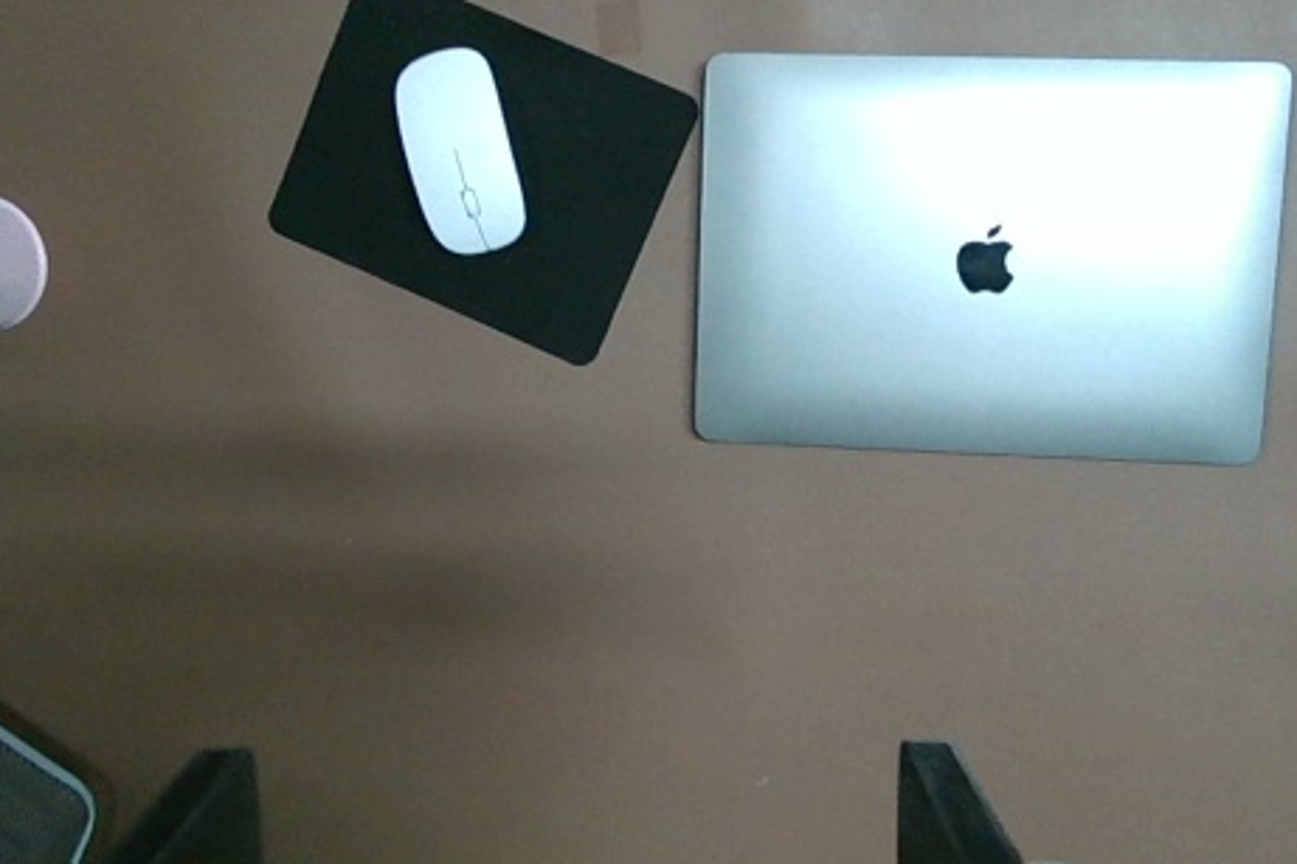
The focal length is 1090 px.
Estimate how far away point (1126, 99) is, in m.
0.565
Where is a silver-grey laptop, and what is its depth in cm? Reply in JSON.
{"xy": [1011, 257], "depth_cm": 57.9}
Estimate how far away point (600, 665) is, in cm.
63.0
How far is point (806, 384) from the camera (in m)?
0.597
